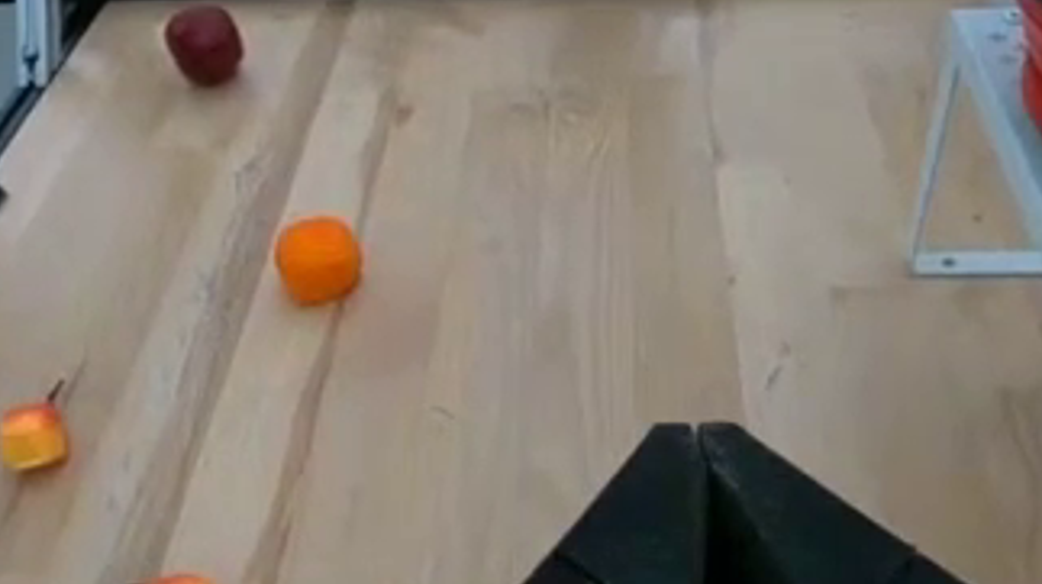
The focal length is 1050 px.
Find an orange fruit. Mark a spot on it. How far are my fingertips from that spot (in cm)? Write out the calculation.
Where the fingertips would meet: pixel (691, 464), depth ≈ 10.9 cm
Orange fruit: pixel (314, 246), depth ≈ 50.0 cm
Forward = object depth - fingertip depth = 50.0 - 10.9 = 39.1 cm
Right of the fingertips ≈ -14.3 cm
Down from the fingertips ≈ -3.7 cm
Straight-line distance = √(forward² + right² + down²) = √(39.1² + (-14.3)² + (-3.7)²) = 41.8 cm
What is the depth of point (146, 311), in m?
0.511
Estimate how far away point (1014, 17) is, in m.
0.417
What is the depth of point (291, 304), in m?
0.509
